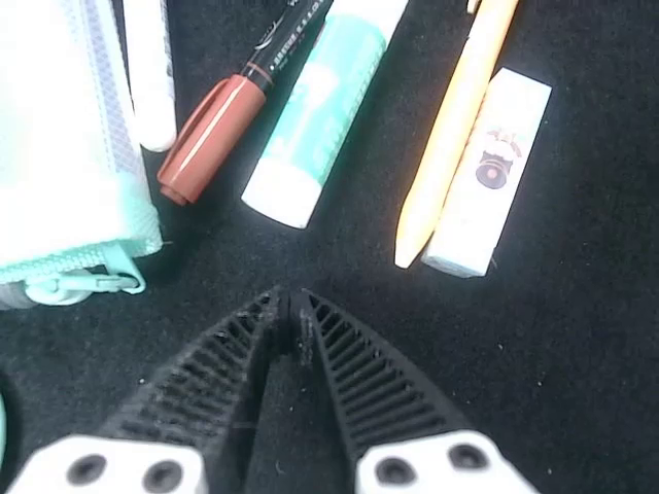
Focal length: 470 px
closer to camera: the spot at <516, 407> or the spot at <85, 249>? The spot at <85, 249>.
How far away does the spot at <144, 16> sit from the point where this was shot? 137 millimeters.
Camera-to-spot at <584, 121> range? 148 millimeters.
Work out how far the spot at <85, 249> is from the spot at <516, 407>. 127 millimeters.
